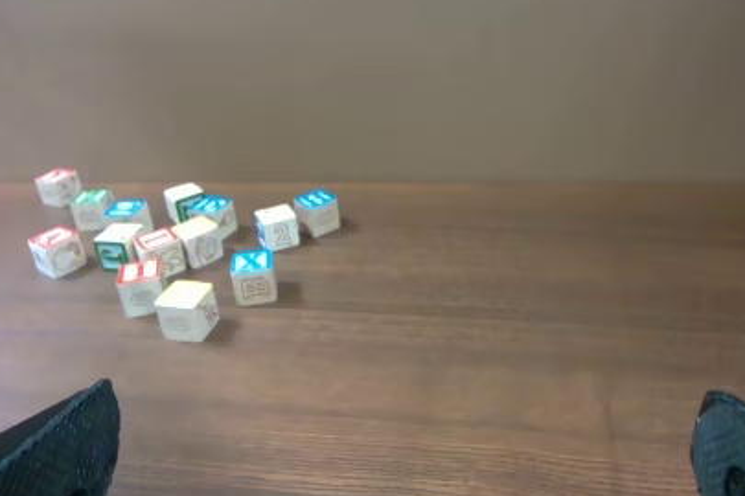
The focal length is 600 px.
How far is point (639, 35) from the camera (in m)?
0.543
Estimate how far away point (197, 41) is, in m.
0.597
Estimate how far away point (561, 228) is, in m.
0.521
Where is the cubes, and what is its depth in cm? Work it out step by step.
Pixel: (186, 307)
Edge pixels: (179, 280), (194, 340)
Span in pixels = sqrt((194 - 179)^2 + (340 - 280)^2) = 62 px
Physical span: about 4.4 cm
Distance = focal length * physical span / span in pixels = 600 * 4.4 / 62 = 42.6 cm
